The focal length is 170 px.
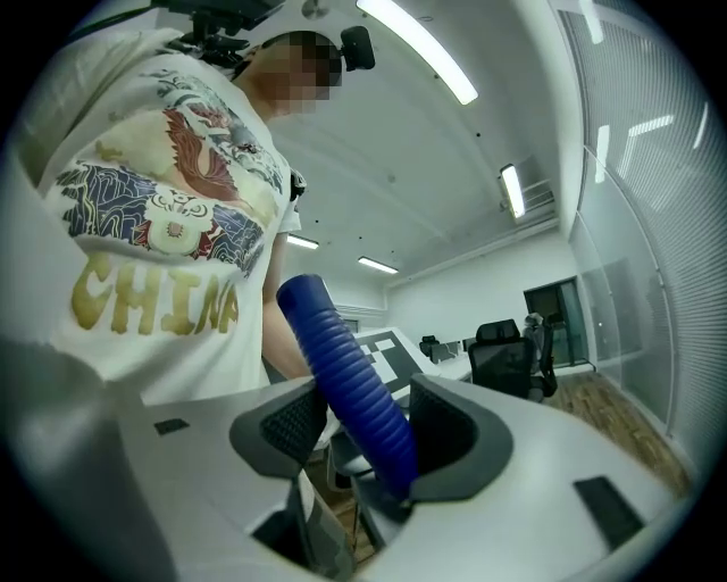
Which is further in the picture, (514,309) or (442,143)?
(514,309)

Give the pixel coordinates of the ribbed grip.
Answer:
(352, 382)

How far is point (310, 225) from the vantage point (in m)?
3.899

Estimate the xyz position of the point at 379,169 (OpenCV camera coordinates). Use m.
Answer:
(0.243, -2.086, 2.611)

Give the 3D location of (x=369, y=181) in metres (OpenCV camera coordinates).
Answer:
(0.069, -1.995, 2.831)

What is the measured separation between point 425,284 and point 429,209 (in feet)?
7.732

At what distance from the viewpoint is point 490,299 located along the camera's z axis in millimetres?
3650

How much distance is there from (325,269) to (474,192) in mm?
4269

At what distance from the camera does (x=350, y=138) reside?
6.695ft

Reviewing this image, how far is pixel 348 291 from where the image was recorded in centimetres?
535.9

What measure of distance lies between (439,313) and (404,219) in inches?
107.59

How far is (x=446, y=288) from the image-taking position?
458.7 centimetres

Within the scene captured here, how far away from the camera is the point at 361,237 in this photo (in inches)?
174.25

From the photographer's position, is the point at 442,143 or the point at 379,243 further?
the point at 379,243

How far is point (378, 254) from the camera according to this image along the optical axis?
17.298 feet

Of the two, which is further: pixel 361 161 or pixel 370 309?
pixel 370 309

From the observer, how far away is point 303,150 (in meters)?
2.143

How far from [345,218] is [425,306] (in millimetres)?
3379
